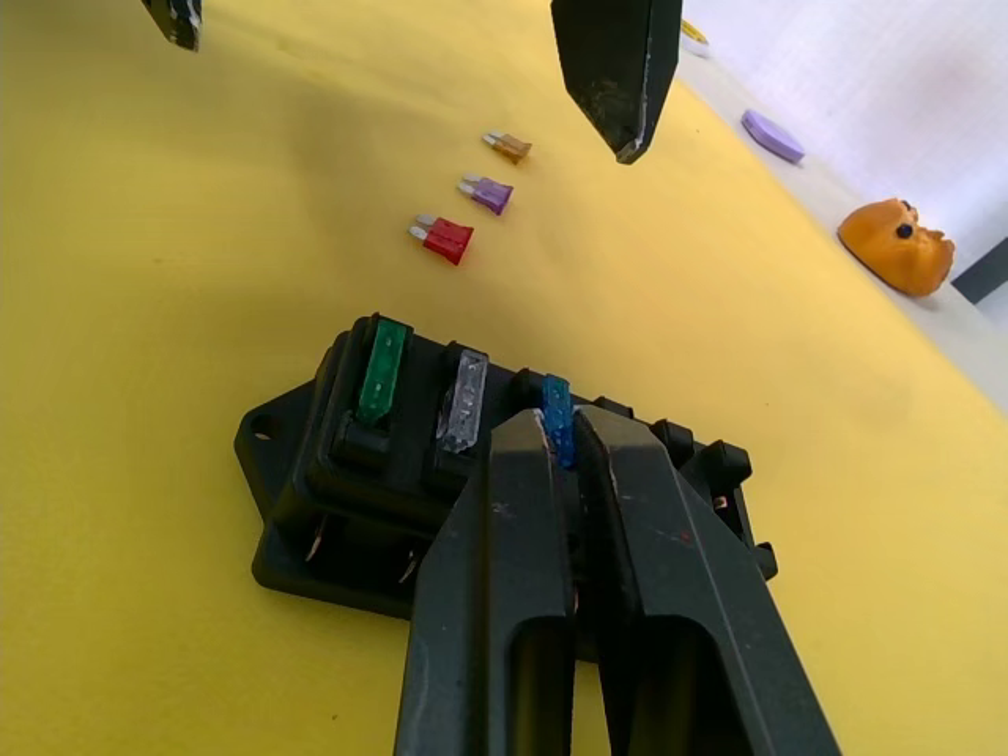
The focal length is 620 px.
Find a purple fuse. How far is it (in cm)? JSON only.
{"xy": [489, 192], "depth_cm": 23.3}
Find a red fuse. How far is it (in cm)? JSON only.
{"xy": [443, 237], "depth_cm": 19.8}
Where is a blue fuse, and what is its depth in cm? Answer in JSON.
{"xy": [558, 408], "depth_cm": 12.2}
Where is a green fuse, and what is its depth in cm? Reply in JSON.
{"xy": [386, 353], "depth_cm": 11.7}
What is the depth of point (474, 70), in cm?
31.0
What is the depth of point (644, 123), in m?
0.11
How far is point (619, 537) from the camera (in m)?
0.07
